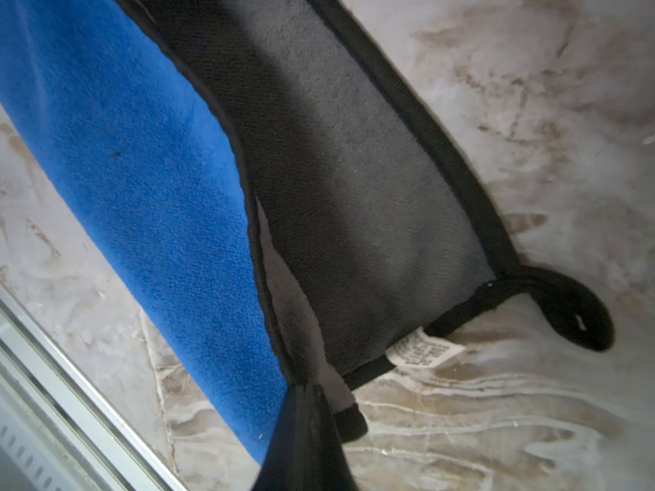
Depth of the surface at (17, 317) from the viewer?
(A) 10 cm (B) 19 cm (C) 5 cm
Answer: B
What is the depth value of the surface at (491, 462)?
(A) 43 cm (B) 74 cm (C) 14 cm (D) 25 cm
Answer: C
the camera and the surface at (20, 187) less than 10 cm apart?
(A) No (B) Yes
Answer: A
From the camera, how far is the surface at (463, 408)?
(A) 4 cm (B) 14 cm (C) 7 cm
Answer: B
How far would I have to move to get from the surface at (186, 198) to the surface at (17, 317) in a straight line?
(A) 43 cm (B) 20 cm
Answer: B
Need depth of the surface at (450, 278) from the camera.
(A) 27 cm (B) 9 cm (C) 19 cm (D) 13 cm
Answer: D
